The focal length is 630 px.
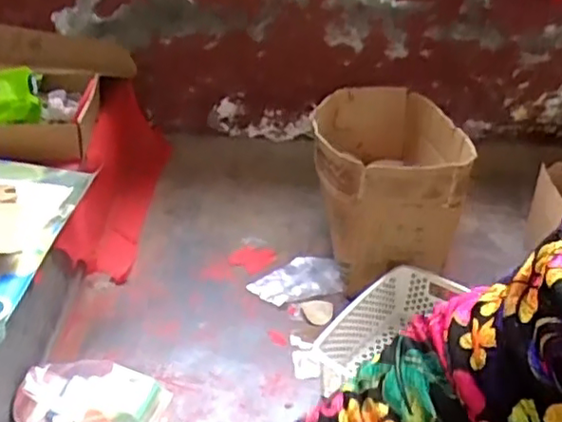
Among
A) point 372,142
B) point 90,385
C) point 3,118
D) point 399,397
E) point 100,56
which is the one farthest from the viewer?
point 100,56

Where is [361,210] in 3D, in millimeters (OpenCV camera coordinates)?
(149, -1, 1174)

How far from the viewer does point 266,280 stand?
1.265m

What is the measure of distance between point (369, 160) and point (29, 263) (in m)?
0.873

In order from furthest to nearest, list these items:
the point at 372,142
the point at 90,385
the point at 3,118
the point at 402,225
the point at 372,142 > the point at 3,118 > the point at 402,225 > the point at 90,385

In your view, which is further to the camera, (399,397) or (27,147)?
(27,147)

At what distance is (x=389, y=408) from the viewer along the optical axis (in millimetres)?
290

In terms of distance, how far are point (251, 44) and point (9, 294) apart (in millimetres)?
1166

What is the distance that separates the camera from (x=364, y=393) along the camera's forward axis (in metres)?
0.301

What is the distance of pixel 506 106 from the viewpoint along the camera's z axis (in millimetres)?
1782

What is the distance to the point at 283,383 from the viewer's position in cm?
104.2

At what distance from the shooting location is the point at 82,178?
120.0cm

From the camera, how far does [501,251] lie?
1396 mm

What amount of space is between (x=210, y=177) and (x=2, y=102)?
0.531 m

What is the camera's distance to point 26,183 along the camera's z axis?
3.781 ft

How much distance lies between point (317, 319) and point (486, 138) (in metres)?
0.911

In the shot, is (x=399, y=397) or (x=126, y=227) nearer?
(x=399, y=397)

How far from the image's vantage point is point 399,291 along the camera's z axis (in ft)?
3.794

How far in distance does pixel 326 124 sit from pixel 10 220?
0.707 meters

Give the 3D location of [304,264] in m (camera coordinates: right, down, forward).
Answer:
(0.048, 0.110, 1.301)

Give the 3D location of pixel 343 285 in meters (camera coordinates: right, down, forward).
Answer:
(0.123, 0.148, 1.257)

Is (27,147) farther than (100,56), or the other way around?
(100,56)

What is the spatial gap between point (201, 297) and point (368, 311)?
0.316 meters
